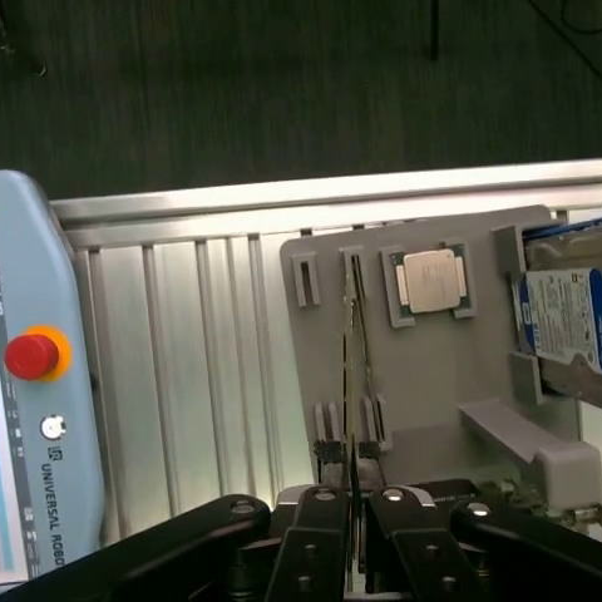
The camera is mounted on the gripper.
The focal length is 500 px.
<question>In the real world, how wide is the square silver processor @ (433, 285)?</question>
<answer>4.9 centimeters</answer>
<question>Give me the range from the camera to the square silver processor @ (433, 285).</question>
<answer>35.6 centimeters</answer>
